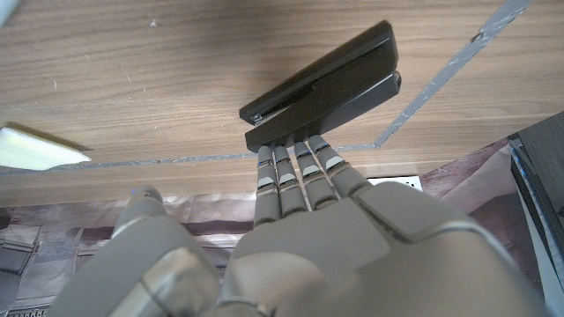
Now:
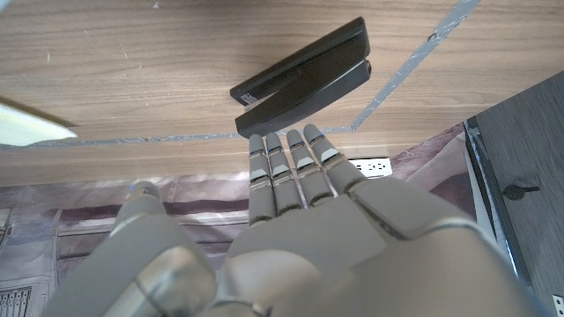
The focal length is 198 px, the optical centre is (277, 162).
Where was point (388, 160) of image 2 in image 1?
[417, 178]
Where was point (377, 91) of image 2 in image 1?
[406, 104]
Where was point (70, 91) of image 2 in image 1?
[80, 116]
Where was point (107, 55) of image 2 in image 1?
[110, 79]
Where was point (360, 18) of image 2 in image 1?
[386, 22]
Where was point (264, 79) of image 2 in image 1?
[275, 97]
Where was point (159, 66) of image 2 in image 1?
[164, 88]
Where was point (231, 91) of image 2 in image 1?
[240, 111]
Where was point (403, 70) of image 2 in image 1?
[438, 79]
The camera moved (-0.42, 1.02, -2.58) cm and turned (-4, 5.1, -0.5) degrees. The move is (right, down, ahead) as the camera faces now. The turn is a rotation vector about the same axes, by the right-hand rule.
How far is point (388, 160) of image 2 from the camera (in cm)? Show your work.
Match in image 1: (417, 178)
Lens distortion: small
Without the rotation = (417, 178) rotated by (4, -5.1, 0.5) degrees = (392, 165)
Parallax in y = 165 - 160 = 5 px, too small to triangulate
Estimated depth ≈ 57.2 cm
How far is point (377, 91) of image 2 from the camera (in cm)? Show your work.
Match in image 1: (406, 104)
Lens distortion: small
Without the rotation = (406, 104) rotated by (4, -5.1, 0.5) degrees = (385, 93)
Parallax in x = 385 - 377 = 8 px, too small to triangulate
Estimated depth ≈ 25.8 cm
